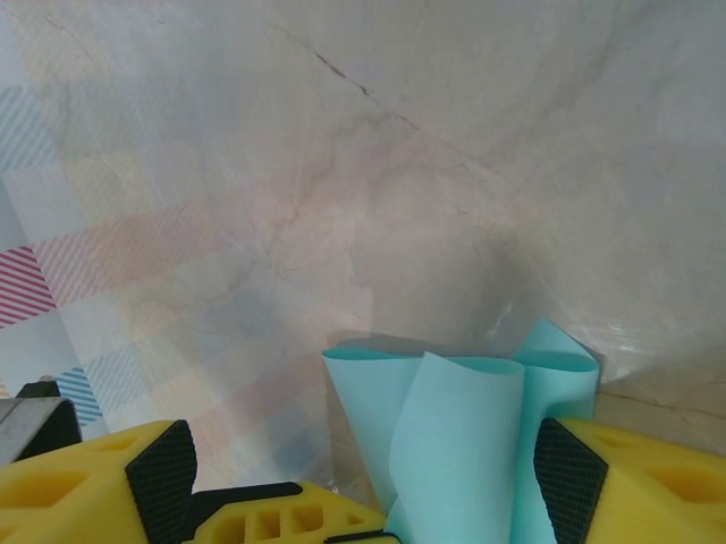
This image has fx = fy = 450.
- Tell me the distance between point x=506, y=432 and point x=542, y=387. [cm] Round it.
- ~1 centimetre
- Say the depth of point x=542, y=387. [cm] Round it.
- ~8 centimetres
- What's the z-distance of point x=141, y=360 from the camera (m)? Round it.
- ~0.32 metres
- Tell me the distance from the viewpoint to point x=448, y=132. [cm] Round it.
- ~8 centimetres
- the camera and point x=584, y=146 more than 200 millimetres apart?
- no
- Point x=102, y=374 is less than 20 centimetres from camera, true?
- no
